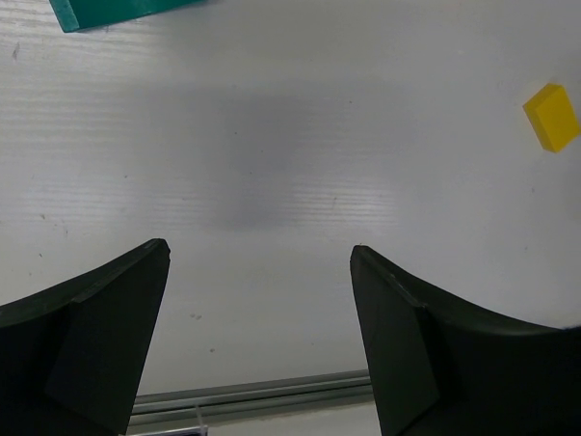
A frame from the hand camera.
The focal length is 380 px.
[request] Is the square yellow block at column 549, row 112 leftward or rightward of the gripper?
A) right
B) left
[reply] A) right
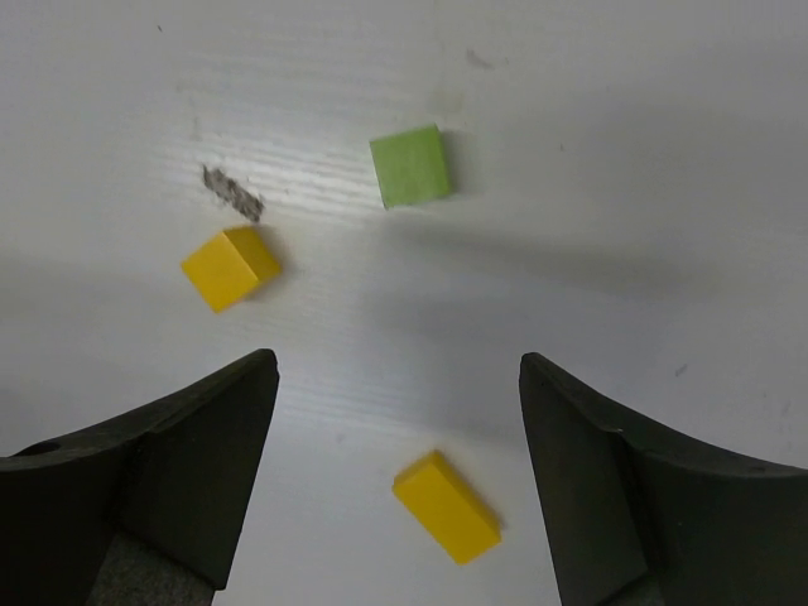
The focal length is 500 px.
[request] Is the yellow block at column 431, row 489 leftward or rightward of the gripper?
A) right
B) left
[reply] A) right
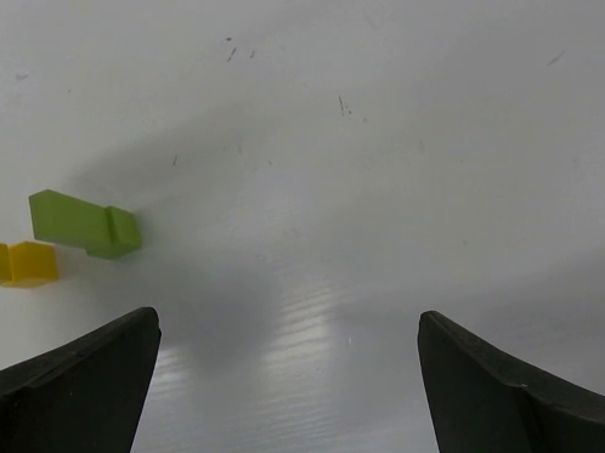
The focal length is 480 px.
[request] Is the light green block at column 125, row 233 leftward or rightward of the gripper?
A) left
B) right
[reply] A) left
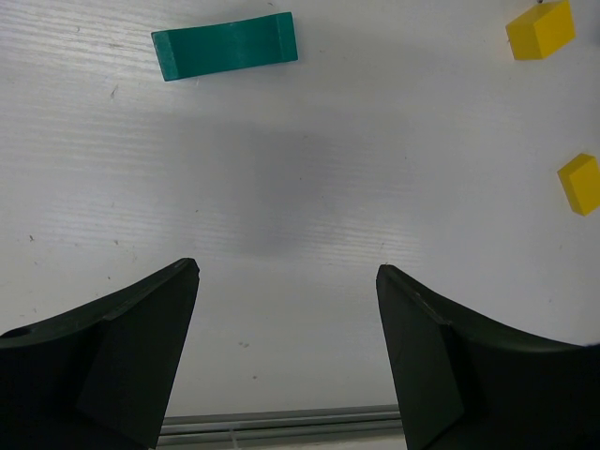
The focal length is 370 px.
[request] Is the square yellow block at column 545, row 28 leftward or rightward of the gripper?
A) right
B) left
[reply] A) right
